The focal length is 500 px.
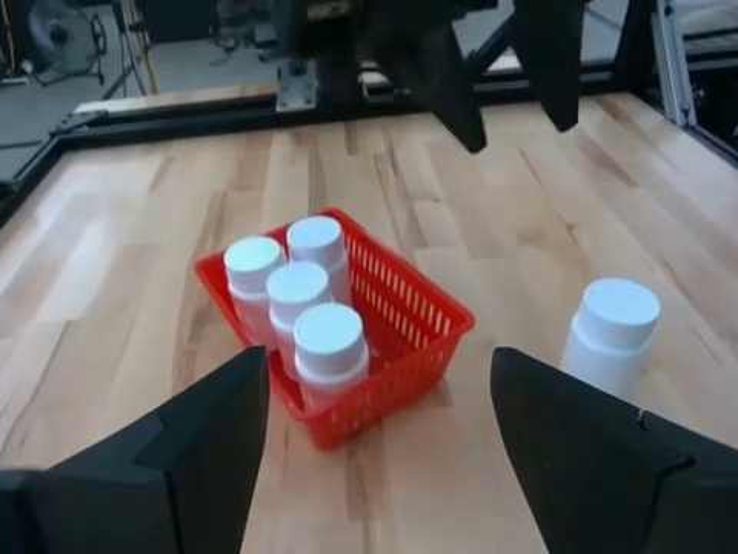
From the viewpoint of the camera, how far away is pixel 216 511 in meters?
0.071

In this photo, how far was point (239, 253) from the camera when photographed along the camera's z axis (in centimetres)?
30.5

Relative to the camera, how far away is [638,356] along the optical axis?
263mm

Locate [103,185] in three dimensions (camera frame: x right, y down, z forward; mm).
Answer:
(-298, -103, 539)

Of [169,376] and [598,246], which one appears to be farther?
[598,246]

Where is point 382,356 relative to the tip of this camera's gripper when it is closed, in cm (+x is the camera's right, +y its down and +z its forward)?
(0.5, 3.2, 21.9)

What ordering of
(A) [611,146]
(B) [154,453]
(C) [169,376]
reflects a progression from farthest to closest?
(A) [611,146]
(C) [169,376]
(B) [154,453]

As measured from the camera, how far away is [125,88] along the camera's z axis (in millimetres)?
3202

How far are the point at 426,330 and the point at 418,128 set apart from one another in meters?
0.356

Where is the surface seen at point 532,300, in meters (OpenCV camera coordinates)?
(0.117, 0.017, 0.365)

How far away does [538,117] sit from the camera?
602mm

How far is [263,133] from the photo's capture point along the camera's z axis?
619 millimetres

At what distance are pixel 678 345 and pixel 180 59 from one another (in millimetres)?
3772

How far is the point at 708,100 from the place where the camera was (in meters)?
0.654

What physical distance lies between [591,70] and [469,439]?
565 mm

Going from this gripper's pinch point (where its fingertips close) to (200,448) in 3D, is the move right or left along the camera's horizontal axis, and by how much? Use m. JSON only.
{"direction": "left", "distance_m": 0.025}

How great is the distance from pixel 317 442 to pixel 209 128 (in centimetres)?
48.1

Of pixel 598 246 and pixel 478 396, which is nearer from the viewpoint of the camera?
pixel 478 396

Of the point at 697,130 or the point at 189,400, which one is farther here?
the point at 697,130

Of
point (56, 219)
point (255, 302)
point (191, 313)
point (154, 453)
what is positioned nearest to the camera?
point (154, 453)

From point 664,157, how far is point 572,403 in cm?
52.2

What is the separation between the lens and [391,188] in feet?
1.624

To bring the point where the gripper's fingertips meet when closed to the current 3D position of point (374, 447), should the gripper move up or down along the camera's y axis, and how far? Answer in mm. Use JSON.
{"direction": "down", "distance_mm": 76}

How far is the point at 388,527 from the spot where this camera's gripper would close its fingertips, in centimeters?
17.2

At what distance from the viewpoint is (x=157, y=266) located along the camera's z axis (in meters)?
0.419

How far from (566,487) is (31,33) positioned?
4269 millimetres

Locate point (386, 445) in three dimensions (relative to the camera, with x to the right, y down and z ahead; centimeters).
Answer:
(1.0, 9.5, 28.1)
